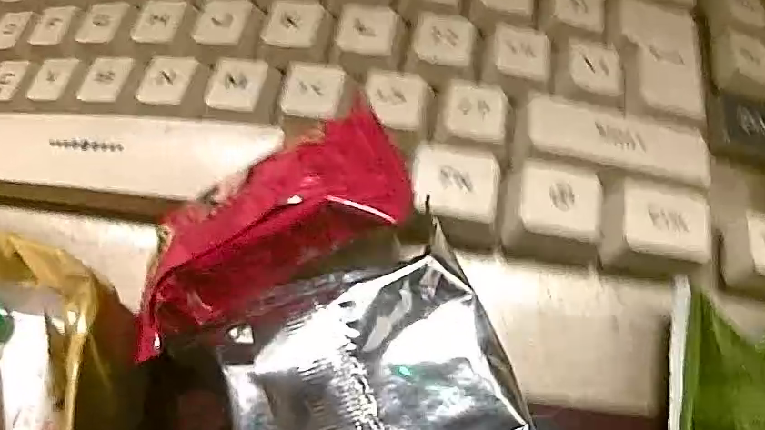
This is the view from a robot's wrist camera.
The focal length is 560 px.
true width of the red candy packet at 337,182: 2 cm
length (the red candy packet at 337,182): 5 cm
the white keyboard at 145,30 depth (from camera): 13 cm
